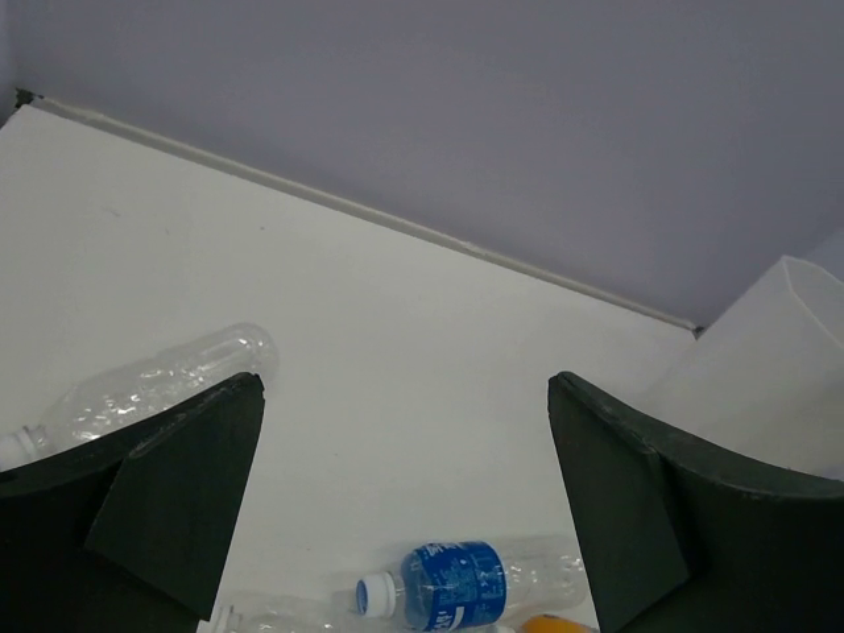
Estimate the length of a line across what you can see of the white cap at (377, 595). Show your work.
True span ≈ 3.0 cm
Opposite edges: (356, 595), (396, 595)
Apparent span = 396 - 356 = 40 px
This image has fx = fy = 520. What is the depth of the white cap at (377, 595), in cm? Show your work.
Depth = focal length · true span / apparent span = 520 · 3.0 / 40 = 39.0 cm
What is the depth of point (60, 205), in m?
0.512
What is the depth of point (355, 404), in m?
0.526
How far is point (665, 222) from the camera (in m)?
0.834
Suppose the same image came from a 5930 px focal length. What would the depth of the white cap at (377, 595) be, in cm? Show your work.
Depth = focal length · true span / apparent span = 5930 · 3.0 / 40 = 444.8 cm
